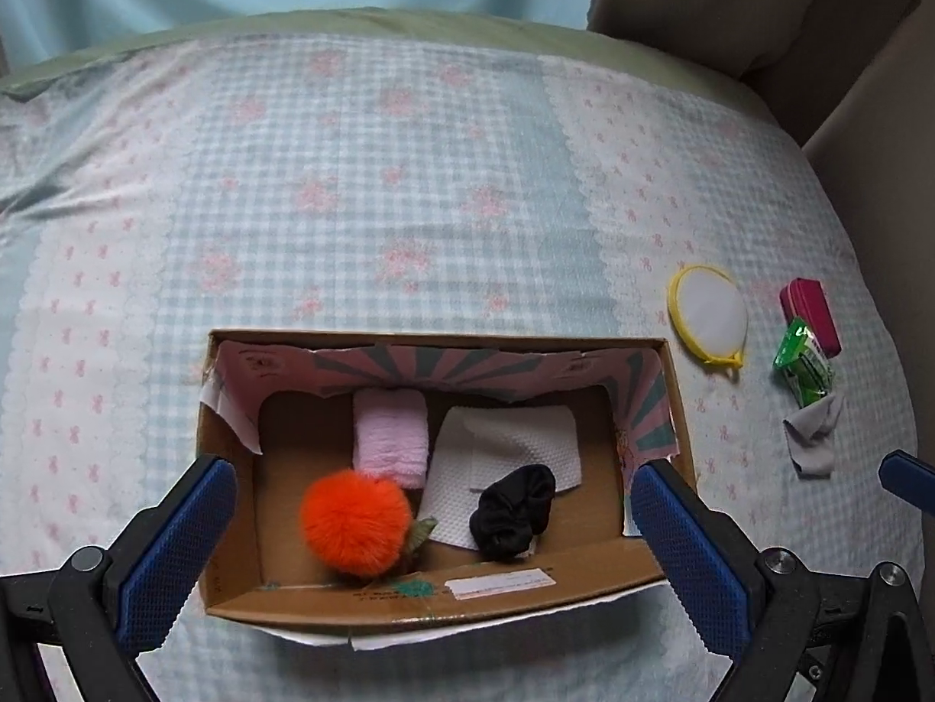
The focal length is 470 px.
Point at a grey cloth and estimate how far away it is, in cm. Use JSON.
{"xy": [816, 437], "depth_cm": 40.9}
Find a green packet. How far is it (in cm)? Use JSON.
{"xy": [804, 365], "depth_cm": 40.4}
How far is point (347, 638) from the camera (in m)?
0.225
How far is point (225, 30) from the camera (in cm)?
51.8
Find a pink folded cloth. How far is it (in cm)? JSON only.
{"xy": [392, 438], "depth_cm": 31.8}
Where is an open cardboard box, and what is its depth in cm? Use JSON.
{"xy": [596, 567], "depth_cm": 28.2}
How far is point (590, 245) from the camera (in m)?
0.465
